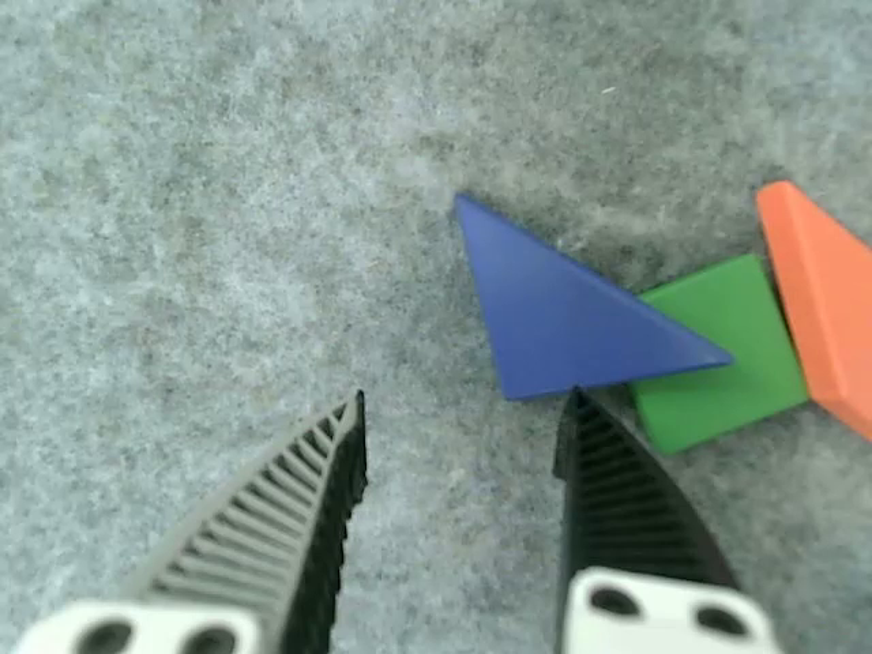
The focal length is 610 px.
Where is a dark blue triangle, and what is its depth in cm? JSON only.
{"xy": [564, 330], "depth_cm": 13.2}
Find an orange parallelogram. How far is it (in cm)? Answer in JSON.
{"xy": [822, 262], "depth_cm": 13.0}
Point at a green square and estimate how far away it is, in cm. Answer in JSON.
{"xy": [725, 300], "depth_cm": 13.6}
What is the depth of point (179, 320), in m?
0.150
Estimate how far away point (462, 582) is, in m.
0.152
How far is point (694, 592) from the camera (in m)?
0.078
